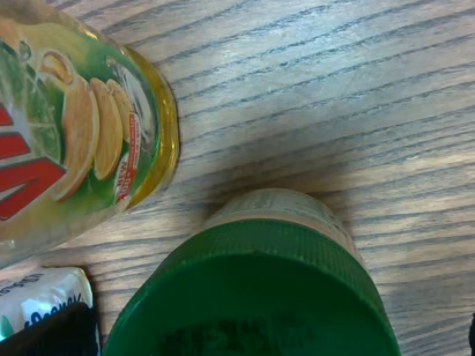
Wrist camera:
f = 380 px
**Question:** Q: how far are the fingertips from the green-lidded jar? Answer in a sentence.
**Answer:** Distance from the claw tips to the green-lidded jar is estimated at 2.2 cm.

